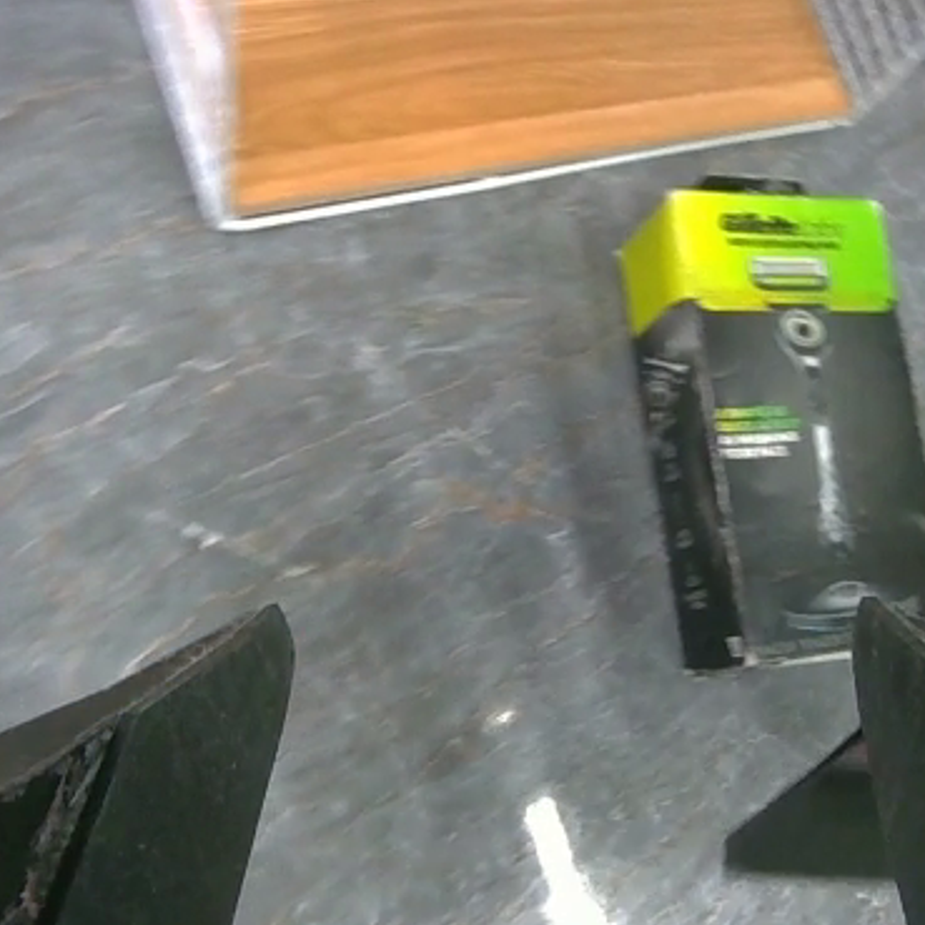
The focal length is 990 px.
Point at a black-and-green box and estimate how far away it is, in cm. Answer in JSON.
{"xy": [780, 414], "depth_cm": 37.2}
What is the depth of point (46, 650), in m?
0.32
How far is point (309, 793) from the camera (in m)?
0.34
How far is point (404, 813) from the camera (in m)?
0.35
